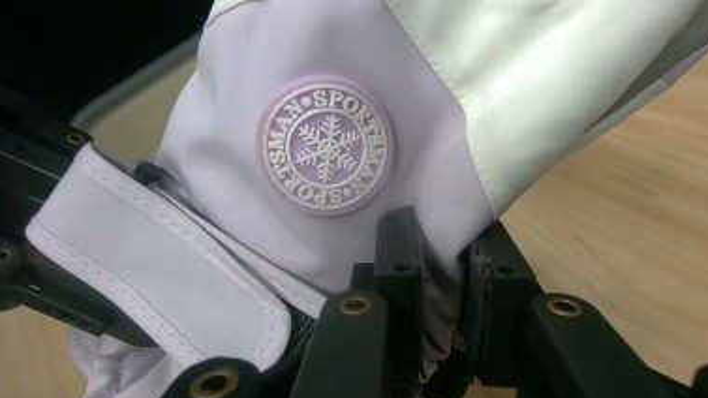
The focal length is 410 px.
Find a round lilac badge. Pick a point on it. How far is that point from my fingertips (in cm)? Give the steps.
Where the fingertips would meet: at (427, 248), depth ≈ 11.2 cm
Round lilac badge: at (327, 143), depth ≈ 8.9 cm
Ahead = object depth - fingertip depth = 8.9 - 11.2 = -2.3 cm
Right of the fingertips ≈ -2.4 cm
Down from the fingertips ≈ -2.4 cm
Total distance = sqrt(ahead^2 + right^2 + down^2) = sqrt((-2.3)^2 + (-2.4)^2 + (-2.4)^2) = 4.1 cm
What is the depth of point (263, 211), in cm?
9.0
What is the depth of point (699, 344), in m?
0.215
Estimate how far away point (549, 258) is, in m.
0.260
